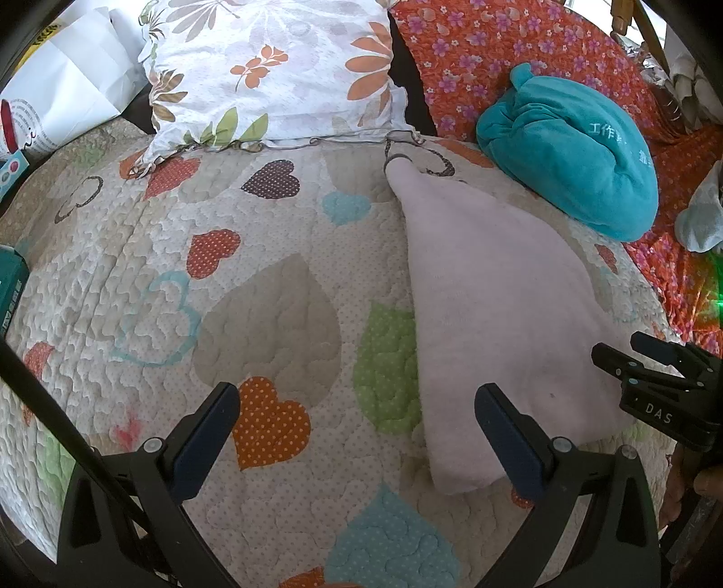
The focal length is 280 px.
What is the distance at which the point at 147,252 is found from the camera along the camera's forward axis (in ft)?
0.744

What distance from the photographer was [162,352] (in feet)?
0.576

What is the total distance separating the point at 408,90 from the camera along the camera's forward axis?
366 mm

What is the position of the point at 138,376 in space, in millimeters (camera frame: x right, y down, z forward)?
(-168, 56, 160)

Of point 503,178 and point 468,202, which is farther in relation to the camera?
point 503,178

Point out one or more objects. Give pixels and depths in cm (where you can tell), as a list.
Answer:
- white paper bag (68, 91)
- heart-patterned quilt (271, 317): 20.2 cm
- floral pillow (280, 68)

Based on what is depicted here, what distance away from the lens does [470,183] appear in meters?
0.324

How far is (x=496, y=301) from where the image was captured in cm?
16.2

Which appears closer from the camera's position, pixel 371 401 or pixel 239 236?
pixel 371 401

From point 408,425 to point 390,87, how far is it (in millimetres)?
448

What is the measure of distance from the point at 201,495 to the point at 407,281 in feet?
0.725

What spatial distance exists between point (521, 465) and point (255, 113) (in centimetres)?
43.2

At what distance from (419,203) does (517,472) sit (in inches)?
7.79

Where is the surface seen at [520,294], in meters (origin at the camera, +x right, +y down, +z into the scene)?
(0.114, -0.007, 0.171)

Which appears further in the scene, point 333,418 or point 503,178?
point 503,178

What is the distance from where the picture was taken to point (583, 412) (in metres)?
0.138

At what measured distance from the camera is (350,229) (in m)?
0.258

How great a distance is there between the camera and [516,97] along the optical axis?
0.295 metres
